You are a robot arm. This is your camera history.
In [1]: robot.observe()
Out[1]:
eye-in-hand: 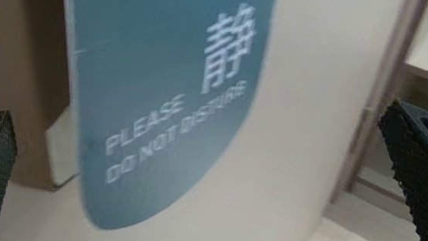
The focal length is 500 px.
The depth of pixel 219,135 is 190 mm.
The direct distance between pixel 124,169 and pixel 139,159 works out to 6 mm.
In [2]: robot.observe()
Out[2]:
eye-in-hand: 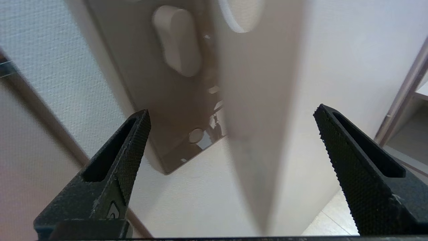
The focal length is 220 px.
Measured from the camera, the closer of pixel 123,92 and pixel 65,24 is pixel 65,24.
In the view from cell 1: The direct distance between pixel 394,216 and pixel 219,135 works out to 1200 mm.
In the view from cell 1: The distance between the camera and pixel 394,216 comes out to 1282 mm.
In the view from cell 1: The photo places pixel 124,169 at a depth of 148 mm.
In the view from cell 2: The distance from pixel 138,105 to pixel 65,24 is 65 mm.
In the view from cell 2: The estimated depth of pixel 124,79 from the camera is 146 mm.
